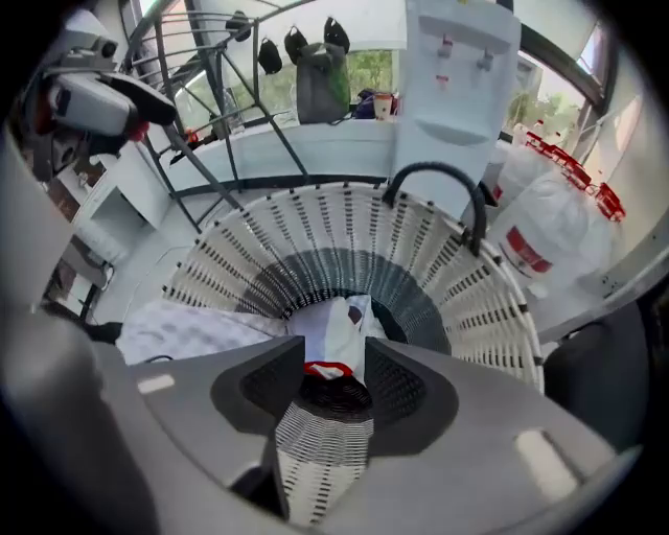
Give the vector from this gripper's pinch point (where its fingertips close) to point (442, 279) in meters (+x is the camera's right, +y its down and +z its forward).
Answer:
(0.157, -0.028, 0.083)

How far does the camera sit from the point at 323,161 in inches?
30.65

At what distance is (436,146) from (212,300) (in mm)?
662

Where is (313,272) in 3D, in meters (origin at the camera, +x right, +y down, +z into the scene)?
(-0.047, 0.027, 0.379)

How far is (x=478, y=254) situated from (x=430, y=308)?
140 millimetres

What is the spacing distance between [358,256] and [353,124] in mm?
666

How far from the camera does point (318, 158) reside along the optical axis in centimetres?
77.0

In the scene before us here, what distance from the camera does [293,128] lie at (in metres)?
0.65

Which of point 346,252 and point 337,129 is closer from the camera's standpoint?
point 346,252

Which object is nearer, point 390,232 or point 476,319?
point 476,319

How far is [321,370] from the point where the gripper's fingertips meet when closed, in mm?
338

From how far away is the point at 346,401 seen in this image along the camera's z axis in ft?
1.15

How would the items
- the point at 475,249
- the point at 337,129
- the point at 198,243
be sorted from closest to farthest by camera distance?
1. the point at 475,249
2. the point at 198,243
3. the point at 337,129

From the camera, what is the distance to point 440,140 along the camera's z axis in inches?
13.28

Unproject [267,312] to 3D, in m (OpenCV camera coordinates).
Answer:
(-0.157, 0.125, 0.355)

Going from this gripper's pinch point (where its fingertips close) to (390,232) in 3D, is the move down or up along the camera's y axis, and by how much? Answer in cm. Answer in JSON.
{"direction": "up", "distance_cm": 9.7}

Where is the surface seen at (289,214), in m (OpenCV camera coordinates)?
(-0.072, -0.077, 0.254)

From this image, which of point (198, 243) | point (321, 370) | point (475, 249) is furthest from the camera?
point (321, 370)

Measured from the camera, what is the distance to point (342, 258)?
1.102 feet

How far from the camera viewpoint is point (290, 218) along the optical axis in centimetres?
26.0

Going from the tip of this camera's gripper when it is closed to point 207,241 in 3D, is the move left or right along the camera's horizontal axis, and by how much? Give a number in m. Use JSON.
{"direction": "left", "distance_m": 0.186}

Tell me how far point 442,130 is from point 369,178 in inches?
20.19

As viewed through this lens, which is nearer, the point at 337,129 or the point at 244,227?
the point at 244,227

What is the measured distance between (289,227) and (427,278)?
0.24m

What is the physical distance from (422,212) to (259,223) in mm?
245

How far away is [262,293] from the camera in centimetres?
33.5

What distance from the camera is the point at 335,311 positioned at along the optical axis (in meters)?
0.37
